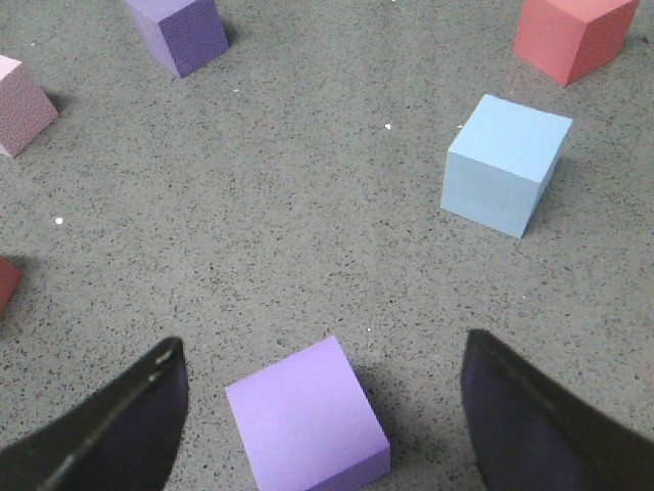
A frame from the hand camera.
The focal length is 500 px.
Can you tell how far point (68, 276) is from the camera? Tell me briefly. Point (68, 276) lies at roughly 0.372 m from the camera.
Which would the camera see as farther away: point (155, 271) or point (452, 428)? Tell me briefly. Looking at point (155, 271) and point (452, 428), the one further back is point (155, 271).
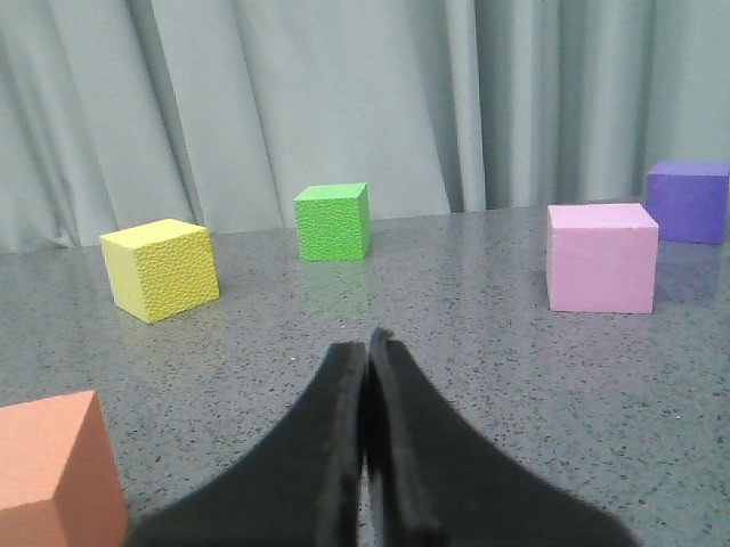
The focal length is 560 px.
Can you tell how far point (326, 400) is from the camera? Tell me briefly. Point (326, 400) lies at roughly 0.091 m from the camera.
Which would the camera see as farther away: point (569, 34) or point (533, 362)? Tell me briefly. Looking at point (569, 34) and point (533, 362), the one further back is point (569, 34).
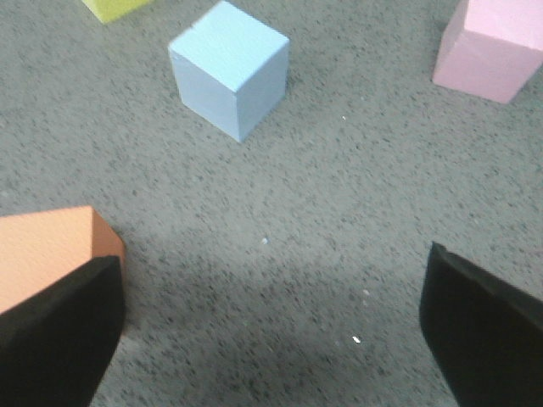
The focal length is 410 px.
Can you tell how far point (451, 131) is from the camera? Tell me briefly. Point (451, 131) lies at roughly 0.333 m from the camera.
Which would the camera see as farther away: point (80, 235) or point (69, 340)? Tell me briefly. Looking at point (80, 235) and point (69, 340), the one further back is point (80, 235).
